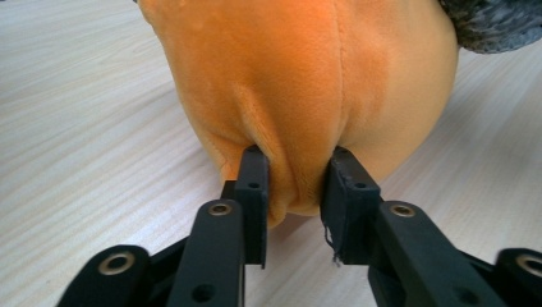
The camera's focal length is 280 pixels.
the orange plush at pixel (x=307, y=82) vs the point at (x=523, y=244) nearer: orange plush at pixel (x=307, y=82)
the point at (x=503, y=24) vs the point at (x=274, y=102) farther: point at (x=503, y=24)
viewer distance to the point at (x=169, y=22) (inches): 3
larger camera distance the point at (x=91, y=26) or the point at (x=389, y=229): point at (x=91, y=26)
estimated depth of the point at (x=288, y=123) (inches): 3
point-to-point distance the point at (x=503, y=24)–the orange plush at pixel (x=307, y=82) (inches): 4
